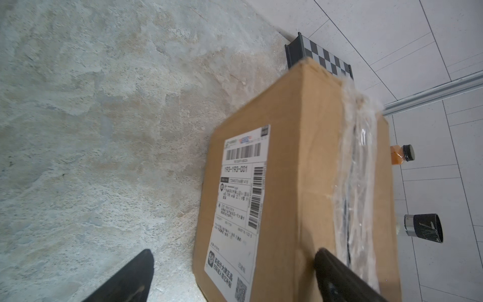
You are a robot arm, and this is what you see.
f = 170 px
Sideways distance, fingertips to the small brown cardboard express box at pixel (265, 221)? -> 2.1cm right
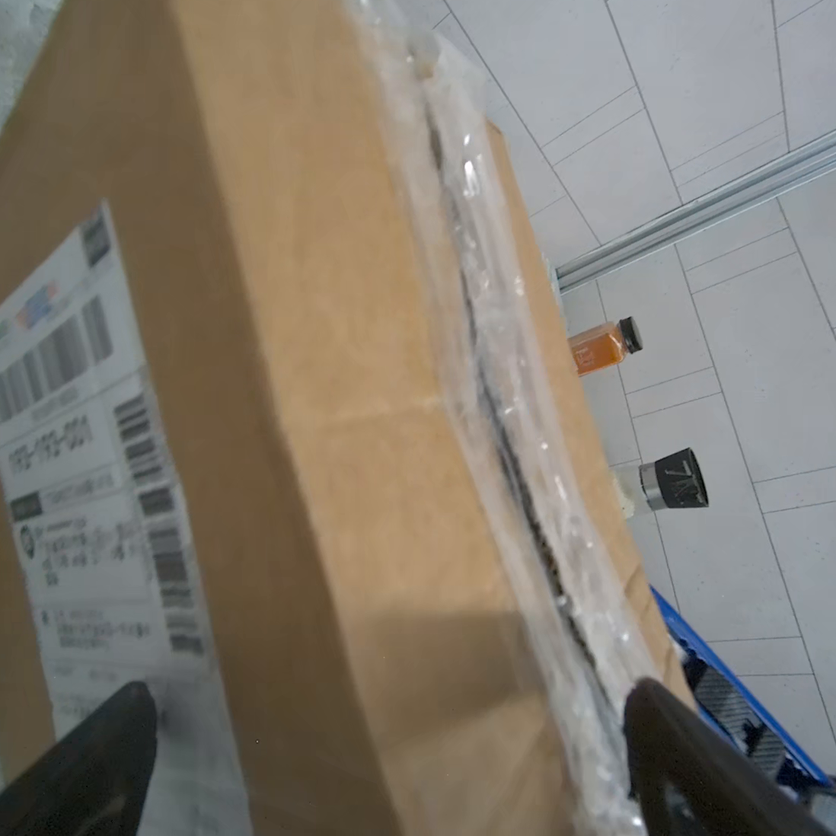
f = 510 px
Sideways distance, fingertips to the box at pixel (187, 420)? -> 3.0cm left
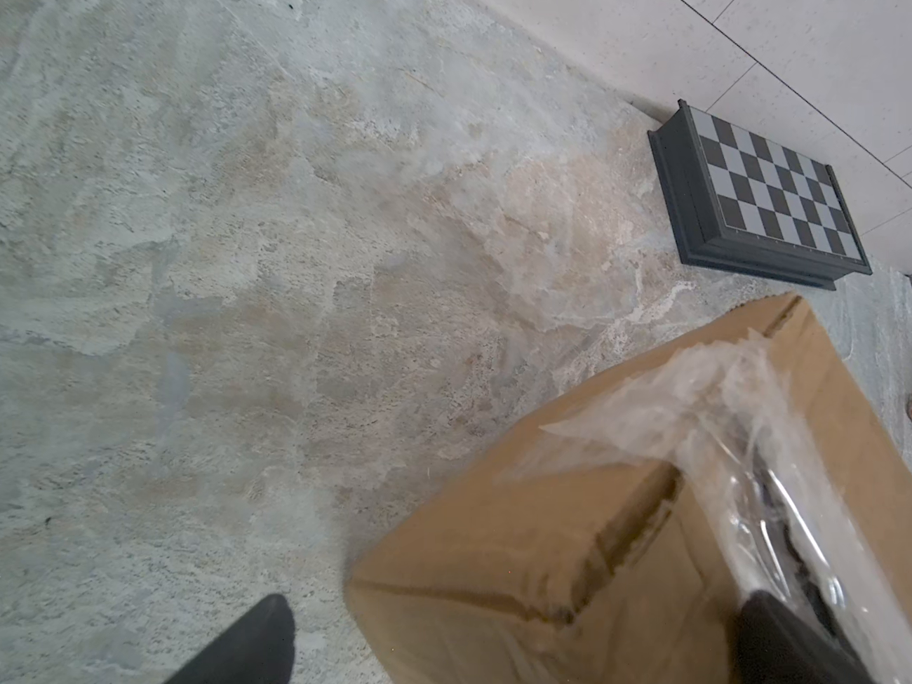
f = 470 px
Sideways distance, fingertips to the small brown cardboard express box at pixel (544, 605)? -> 0.6cm right
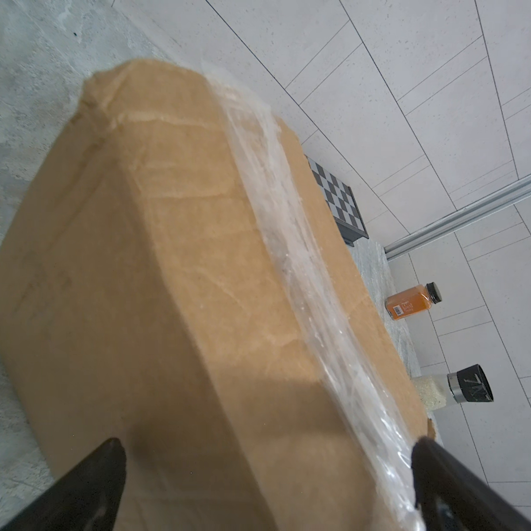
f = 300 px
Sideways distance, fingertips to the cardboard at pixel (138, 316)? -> 3.7cm left
